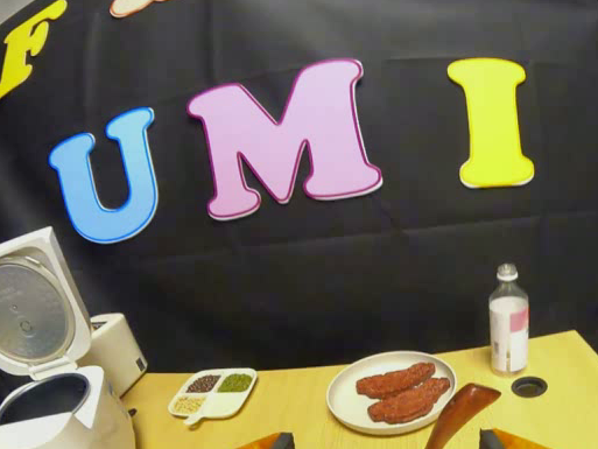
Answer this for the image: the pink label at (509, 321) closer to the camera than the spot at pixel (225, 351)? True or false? True
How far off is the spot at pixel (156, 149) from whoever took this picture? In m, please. 0.78 meters
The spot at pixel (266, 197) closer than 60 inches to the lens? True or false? True
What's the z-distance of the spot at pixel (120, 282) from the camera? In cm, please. 85 centimeters
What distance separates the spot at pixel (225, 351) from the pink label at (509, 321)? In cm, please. 65 centimeters
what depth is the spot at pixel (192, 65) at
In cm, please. 74 centimeters
